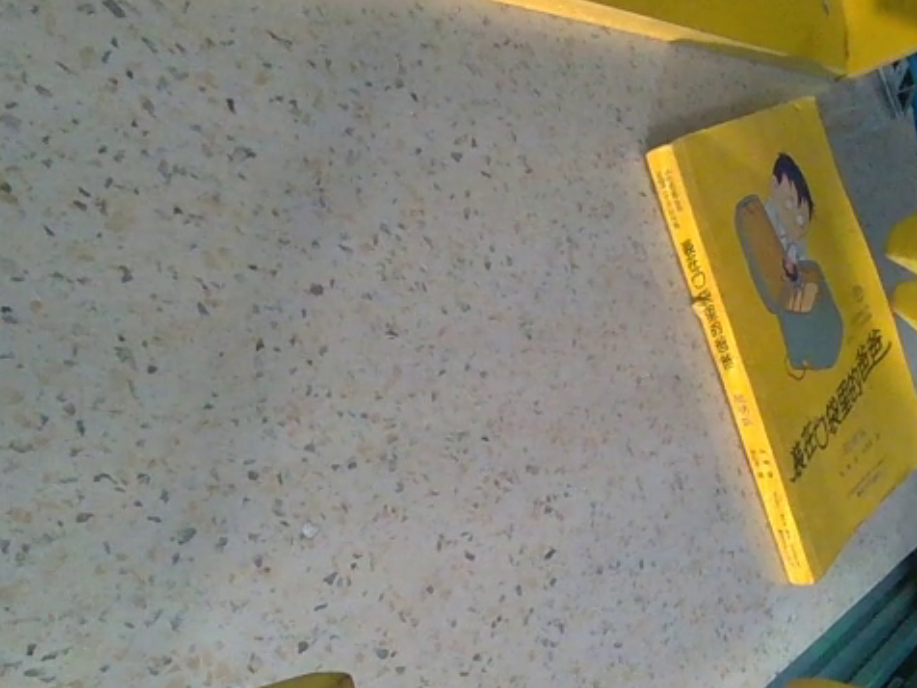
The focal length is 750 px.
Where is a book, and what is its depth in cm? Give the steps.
Position in the image: (773, 251)
Endpoints: (727, 124), (864, 517)
Span in pixels = √((864 - 727)² + (517 - 124)²) = 416 px
True span ≈ 20.7 cm
Depth = focal length · true span / span in pixels = 750 · 20.7 / 416 = 37.3 cm
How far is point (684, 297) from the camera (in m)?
0.32
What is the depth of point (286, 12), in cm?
19.7
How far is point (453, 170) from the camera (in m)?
0.23
